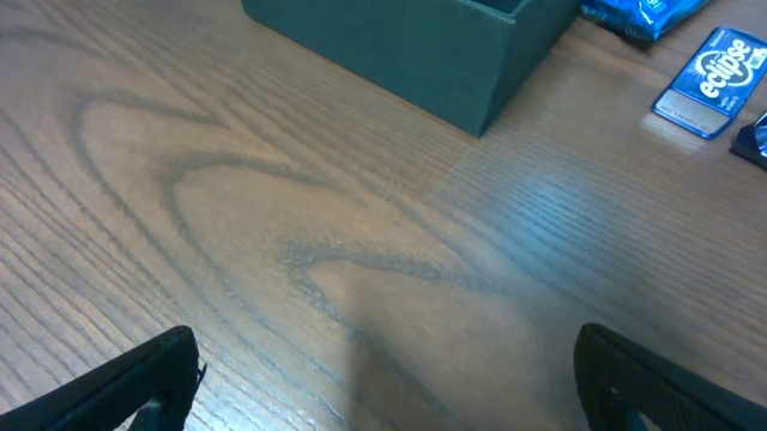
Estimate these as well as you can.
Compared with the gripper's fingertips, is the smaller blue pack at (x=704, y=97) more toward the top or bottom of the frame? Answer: top
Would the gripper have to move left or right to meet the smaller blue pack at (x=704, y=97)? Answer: right
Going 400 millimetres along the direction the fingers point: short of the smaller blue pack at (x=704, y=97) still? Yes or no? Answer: no
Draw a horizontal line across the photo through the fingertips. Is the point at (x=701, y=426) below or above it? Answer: below
